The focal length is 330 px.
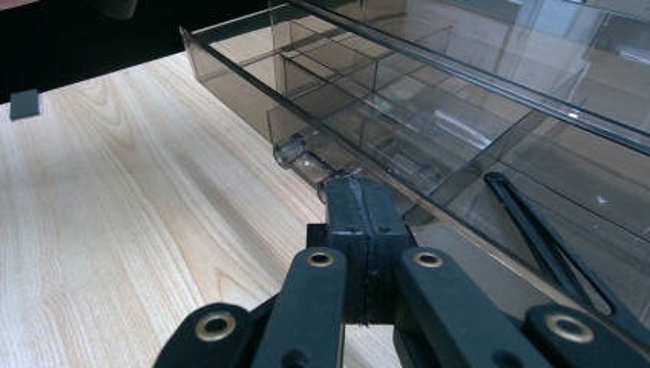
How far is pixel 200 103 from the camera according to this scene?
11.84 inches

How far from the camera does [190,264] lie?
0.186 metres

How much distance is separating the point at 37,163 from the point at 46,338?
0.147m

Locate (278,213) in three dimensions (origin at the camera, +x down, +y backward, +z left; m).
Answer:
(0.019, -0.212, 0.029)

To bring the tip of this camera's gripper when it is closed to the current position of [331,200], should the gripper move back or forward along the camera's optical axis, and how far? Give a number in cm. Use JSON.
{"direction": "back", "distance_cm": 2.0}

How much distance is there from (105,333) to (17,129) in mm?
220

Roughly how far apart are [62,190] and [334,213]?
228mm

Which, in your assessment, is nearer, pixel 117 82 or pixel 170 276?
pixel 170 276

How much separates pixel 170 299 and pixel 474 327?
163mm

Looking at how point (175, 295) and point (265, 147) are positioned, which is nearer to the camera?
point (175, 295)

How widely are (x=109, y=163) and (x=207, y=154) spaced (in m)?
0.071

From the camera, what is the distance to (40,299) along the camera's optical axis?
0.563ft

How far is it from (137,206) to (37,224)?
5.8cm

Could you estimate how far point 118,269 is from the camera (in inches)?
7.26

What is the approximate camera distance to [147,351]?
0.154 m

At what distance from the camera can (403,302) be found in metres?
0.069

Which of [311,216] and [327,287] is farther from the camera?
[311,216]

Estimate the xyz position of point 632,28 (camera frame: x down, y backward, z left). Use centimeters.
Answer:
(-8.4, -17.9, -16.6)

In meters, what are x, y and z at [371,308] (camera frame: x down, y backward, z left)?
(0.030, -0.081, -0.011)

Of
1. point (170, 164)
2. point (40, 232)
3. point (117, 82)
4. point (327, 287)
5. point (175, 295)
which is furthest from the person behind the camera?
point (117, 82)

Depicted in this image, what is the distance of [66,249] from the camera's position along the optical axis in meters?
0.193

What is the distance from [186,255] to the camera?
0.191 m

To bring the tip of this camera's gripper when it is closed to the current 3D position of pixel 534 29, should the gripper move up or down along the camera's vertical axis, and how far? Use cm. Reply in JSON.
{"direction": "up", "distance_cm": 10.5}

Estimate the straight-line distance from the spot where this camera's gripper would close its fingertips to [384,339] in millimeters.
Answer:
84

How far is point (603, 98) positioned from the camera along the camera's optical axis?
19.9 cm

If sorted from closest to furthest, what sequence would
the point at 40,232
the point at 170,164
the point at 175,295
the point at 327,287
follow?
1. the point at 327,287
2. the point at 175,295
3. the point at 40,232
4. the point at 170,164

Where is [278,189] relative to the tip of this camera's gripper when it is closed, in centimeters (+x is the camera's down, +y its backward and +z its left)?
(-0.3, -11.5, 4.0)
